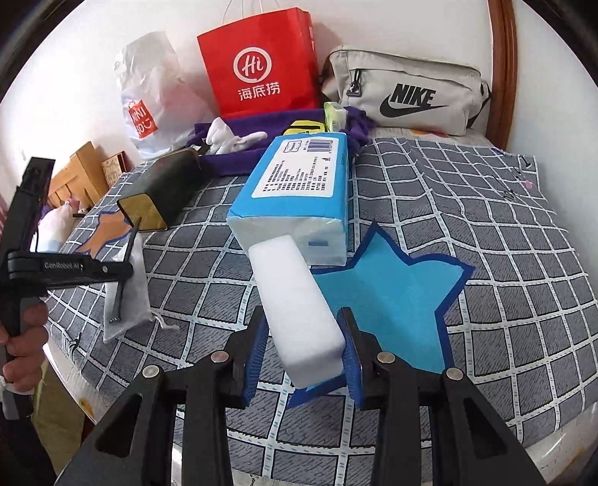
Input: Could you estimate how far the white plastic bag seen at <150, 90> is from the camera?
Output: 35.1 centimeters
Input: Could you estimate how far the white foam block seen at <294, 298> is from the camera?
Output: 10.9 centimeters
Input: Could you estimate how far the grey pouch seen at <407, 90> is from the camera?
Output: 34.2 centimeters
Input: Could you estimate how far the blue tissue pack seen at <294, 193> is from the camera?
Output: 17.4 centimeters
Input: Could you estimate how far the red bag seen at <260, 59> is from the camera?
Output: 36.6 centimeters
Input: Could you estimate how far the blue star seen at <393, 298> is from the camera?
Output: 15.7 centimeters
